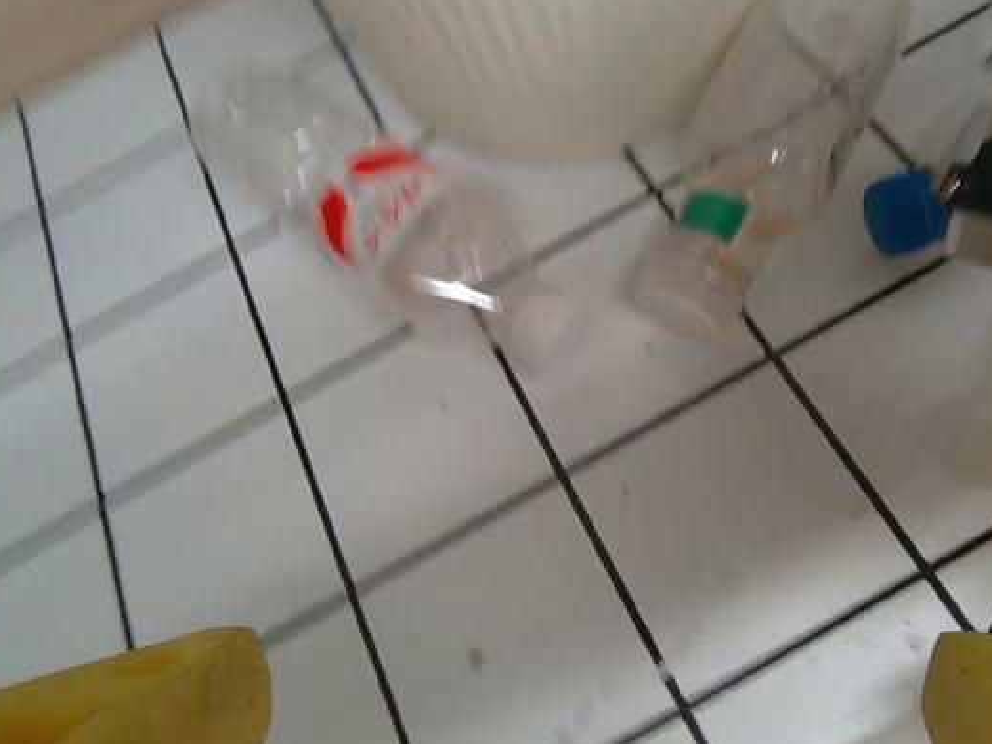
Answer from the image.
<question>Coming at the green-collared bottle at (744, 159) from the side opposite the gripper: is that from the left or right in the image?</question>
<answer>right</answer>
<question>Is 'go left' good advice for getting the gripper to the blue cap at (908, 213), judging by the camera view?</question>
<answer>no</answer>
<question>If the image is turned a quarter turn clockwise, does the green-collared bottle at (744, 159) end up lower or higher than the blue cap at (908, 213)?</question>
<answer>higher</answer>
